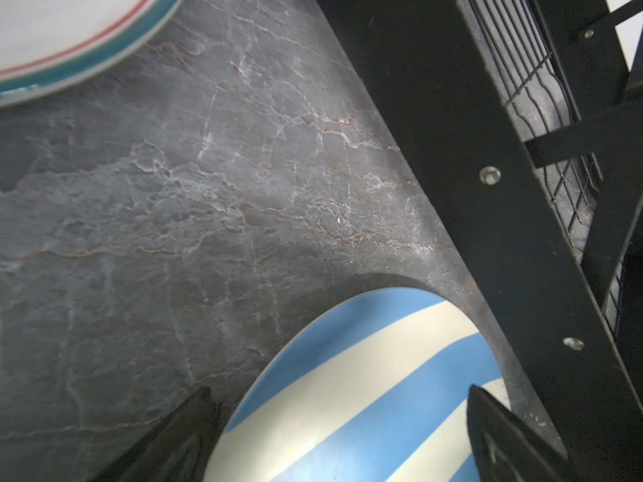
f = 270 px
**Question:** Tell me how far into the scene the spot at pixel (269,423) sits, measured from the camera. (Unit: cm) Answer in a sentence.
**Answer:** It's about 10.7 cm away.

**Question:** Tell me how far into the scene the spot at pixel (232,347) sits, measured from the camera. (Unit: cm) Answer in a sentence.
**Answer:** I'd estimate 11.0 cm.

**Question:** Can you tell me which is farther away, the spot at pixel (72,238) or the spot at pixel (552,82)? Answer in a sentence.
**Answer:** My answer is the spot at pixel (552,82).

**Question:** The spot at pixel (62,176) or the spot at pixel (242,174): which one is nearer the camera? Answer in a sentence.
**Answer:** The nearer one is the spot at pixel (62,176).

**Question:** Estimate the camera's range to the spot at pixel (240,326). (Unit: cm) Tell me briefly.
**Answer:** About 11.3 cm from the camera.

**Question:** What distance is there between the spot at pixel (62,176) and the spot at pixel (72,238) (cm)? Tell me briefly.
**Answer:** Somewhere around 1.9 cm.

